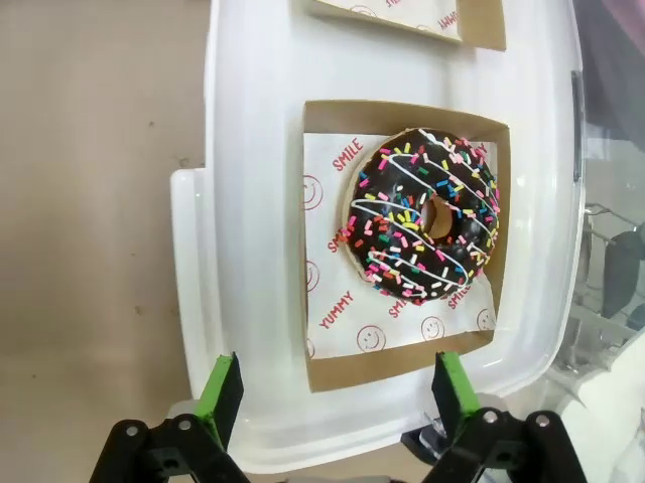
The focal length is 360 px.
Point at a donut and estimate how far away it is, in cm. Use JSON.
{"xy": [421, 203], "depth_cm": 16.9}
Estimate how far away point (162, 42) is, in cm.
14.9
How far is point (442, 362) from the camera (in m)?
0.12
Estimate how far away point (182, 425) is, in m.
0.09
